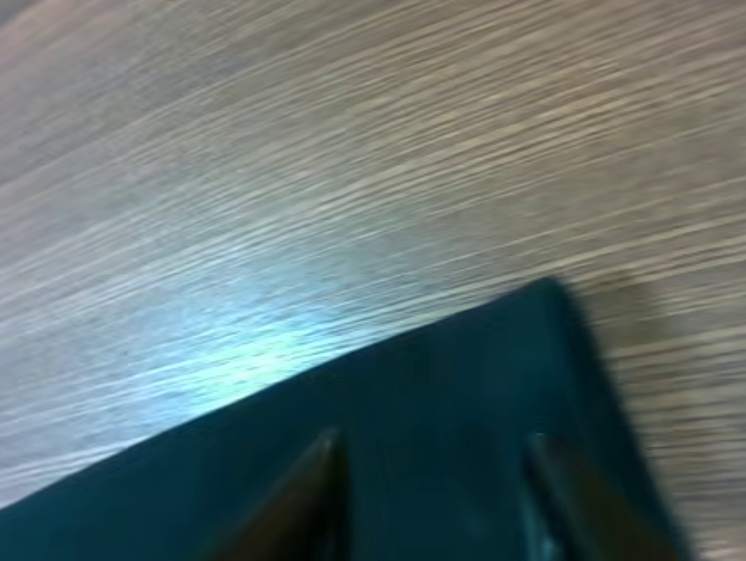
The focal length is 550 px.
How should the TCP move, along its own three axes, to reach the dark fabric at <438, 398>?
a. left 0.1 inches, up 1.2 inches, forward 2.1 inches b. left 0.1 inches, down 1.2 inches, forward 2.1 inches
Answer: b. left 0.1 inches, down 1.2 inches, forward 2.1 inches
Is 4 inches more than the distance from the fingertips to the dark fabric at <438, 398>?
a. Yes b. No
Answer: a. Yes
